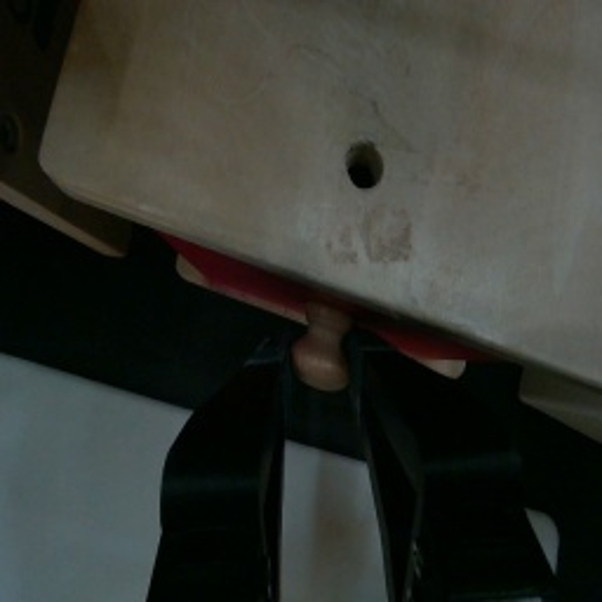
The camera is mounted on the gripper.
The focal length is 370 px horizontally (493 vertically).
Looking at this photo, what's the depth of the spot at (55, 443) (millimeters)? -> About 171 mm.
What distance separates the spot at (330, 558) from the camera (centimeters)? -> About 17.1 cm.
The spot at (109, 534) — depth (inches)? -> About 6.6 in.
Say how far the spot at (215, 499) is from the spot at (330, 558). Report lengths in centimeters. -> About 12.2 cm.
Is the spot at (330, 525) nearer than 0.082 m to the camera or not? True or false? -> False.
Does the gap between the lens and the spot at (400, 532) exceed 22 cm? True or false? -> False.
